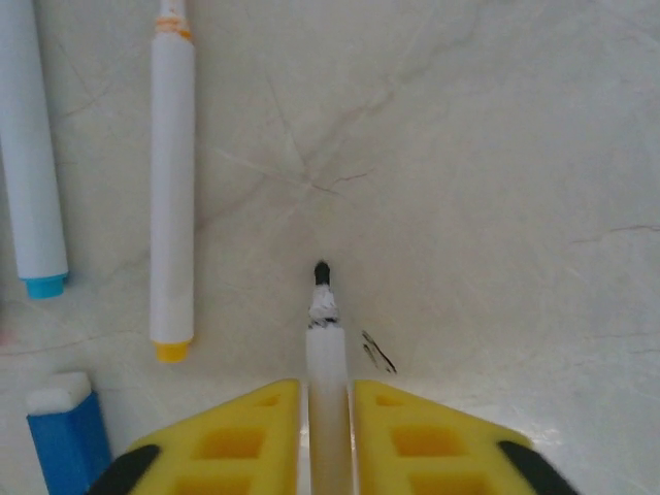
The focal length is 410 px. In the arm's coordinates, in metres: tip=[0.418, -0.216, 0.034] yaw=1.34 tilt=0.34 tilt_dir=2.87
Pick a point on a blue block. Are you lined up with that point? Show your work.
Blue block: pixel (67, 438)
Going straight down, the gripper lands at: (327, 402)
Error right in the picture ≈ -0.063 m
Error up in the picture ≈ -0.011 m
Picture right, in the arm's axes = (cos(yaw), sin(yaw)) = (cos(1.34), sin(1.34)) = (0.229, 0.973)
Picture up, in the arm's axes = (-sin(yaw), cos(yaw)) = (-0.973, 0.229)
Move = error right * picture right + error up * picture up = -0.063 * (0.229, 0.973) + (-0.011) * (-0.973, 0.229) = (-0.004, -0.064) m
New position = tip + move = (0.418, -0.216) + (-0.004, -0.064) = (0.414, -0.280) m
Length of the move = sqrt((-0.004)^2 + (-0.064)^2) = 0.064 m
Lined up (within 0.02 m)? 0.064 >= 0.02, so no
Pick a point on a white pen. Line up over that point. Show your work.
White pen: pixel (328, 350)
Going straight down, the gripper lands at: (327, 402)
Error right in the picture ≈ 0.001 m
Error up in the picture ≈ 0.015 m
Picture right, in the arm's axes = (cos(yaw), sin(yaw)) = (cos(1.34), sin(1.34)) = (0.229, 0.973)
Picture up, in the arm's axes = (-sin(yaw), cos(yaw)) = (-0.973, 0.229)
Move = error right * picture right + error up * picture up = 0.001 * (0.229, 0.973) + 0.015 * (-0.973, 0.229) = (-0.014, 0.004) m
New position = tip + move = (0.418, -0.216) + (-0.014, 0.004) = (0.404, -0.212) m
Length of the move = sqrt((-0.014)^2 + 0.004^2) = 0.015 m
Lined up to begin with (within 0.02 m)? 0.015 < 0.02, so yes
